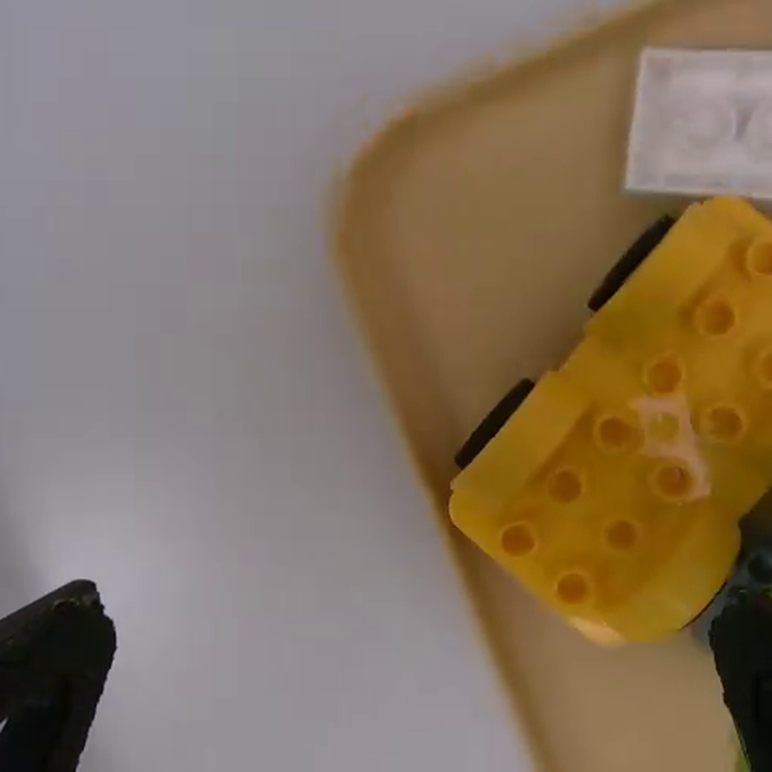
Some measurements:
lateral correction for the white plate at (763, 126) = right
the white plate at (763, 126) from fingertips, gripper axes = right 8.3 cm, up 6.5 cm, forward 8.7 cm
